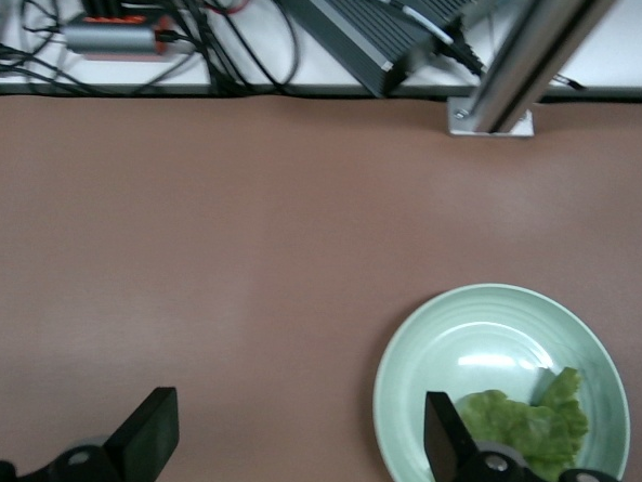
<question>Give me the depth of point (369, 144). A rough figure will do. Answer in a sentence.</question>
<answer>In camera coordinates, point (369, 144) has a depth of 41 cm.</answer>
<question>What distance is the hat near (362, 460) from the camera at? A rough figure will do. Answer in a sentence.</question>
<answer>I don't see any hat in this image.</answer>
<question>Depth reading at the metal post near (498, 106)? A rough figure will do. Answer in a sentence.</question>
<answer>Relative to the camera, the metal post near (498, 106) sits at a depth of 36 cm.</answer>
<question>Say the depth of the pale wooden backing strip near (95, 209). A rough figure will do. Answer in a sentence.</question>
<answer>I don't see the pale wooden backing strip anywhere in the frame.</answer>
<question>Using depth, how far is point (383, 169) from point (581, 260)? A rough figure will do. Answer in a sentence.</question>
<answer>distance from point (383, 169) to point (581, 260) is roughly 20 cm</answer>
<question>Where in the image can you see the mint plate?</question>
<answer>(411, 356)</answer>
